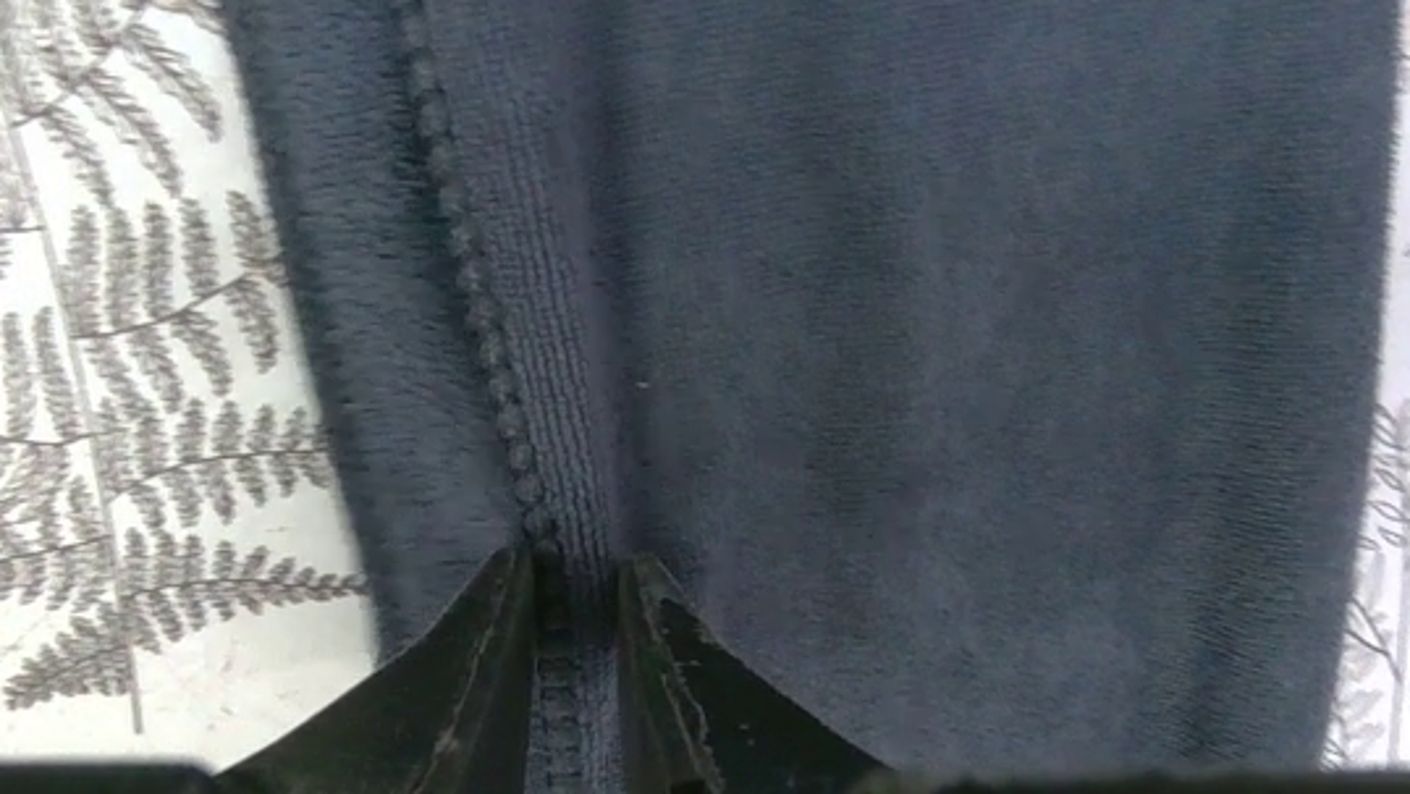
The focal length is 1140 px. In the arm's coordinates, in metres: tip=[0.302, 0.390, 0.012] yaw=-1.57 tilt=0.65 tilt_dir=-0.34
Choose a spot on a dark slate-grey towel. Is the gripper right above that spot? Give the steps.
Dark slate-grey towel: pixel (826, 121)
Spot straight below the gripper: (562, 554)
Offset right in the picture ≈ 0.036 m
Offset up in the picture ≈ 0.057 m
Picture right, in the arm's axes = (cos(yaw), sin(yaw)) = (cos(-1.57), sin(-1.57)) = (0.001, -1.000)
Picture up, in the arm's axes = (-sin(yaw), cos(yaw)) = (1.000, 0.001)
Move = offset right × picture right + offset up × picture up = 0.036 × (0.001, -1.000) + 0.057 × (1.000, 0.001) = (0.057, -0.036) m
Goal = tip + move = (0.302, 0.390) + (0.057, -0.036) = (0.359, 0.354) m
Length of the move = √(0.057² + (-0.036)²) = 0.067 m
Lined up (within 0.02 m)? 0.067 ≥ 0.02, so no
